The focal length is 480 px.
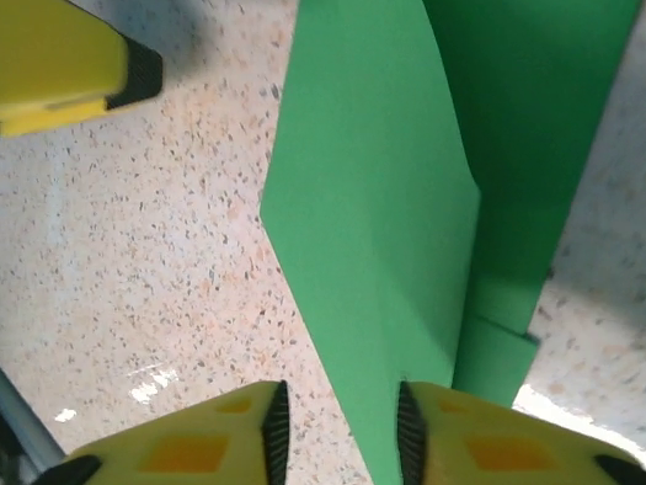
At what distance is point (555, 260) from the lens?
11.6cm

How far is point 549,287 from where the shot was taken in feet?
0.386

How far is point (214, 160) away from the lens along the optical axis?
7.43 inches

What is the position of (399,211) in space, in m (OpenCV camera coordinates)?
(0.022, -0.009, 0.140)

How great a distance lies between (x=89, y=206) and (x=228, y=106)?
0.120m

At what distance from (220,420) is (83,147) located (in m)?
0.221

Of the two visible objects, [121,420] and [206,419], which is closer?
[206,419]

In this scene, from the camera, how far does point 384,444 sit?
0.512 feet

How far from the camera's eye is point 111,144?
9.22 inches

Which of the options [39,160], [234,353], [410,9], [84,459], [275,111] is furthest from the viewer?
[39,160]

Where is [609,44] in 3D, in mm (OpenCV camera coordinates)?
(63, -44, 102)

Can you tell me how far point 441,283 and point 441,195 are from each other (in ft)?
0.081

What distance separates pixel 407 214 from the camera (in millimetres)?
138

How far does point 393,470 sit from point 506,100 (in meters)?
0.117

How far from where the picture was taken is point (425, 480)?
0.070 meters

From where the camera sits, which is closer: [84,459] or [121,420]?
[84,459]

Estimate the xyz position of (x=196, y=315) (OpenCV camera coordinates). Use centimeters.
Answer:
(-5.4, 3.1, 20.9)

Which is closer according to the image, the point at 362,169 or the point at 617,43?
the point at 617,43

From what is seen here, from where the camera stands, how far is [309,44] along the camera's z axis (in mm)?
153

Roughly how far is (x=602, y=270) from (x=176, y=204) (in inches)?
6.40

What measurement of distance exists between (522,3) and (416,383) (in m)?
0.092

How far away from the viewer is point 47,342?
0.311 metres

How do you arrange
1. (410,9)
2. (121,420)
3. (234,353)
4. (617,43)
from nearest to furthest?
(617,43)
(410,9)
(234,353)
(121,420)
